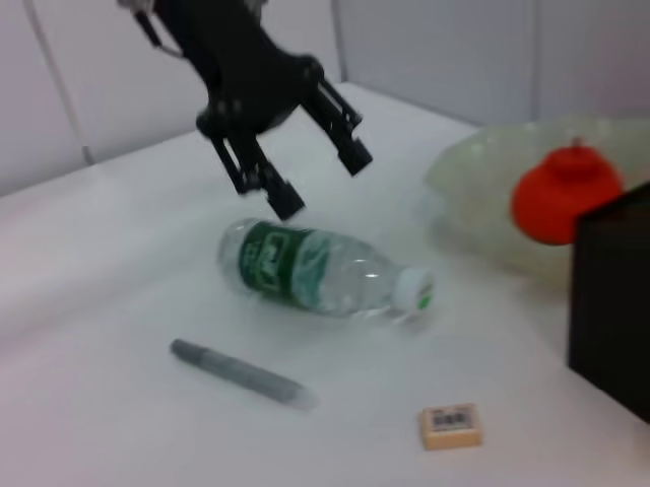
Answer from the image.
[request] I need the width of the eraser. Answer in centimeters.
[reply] 2.3 cm
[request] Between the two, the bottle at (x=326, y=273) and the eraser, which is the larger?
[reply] The bottle
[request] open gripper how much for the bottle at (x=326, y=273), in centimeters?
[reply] 6.1 cm
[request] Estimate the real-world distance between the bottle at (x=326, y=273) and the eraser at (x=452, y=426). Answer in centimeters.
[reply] 14.4 cm
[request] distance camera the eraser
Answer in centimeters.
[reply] 35.2 cm
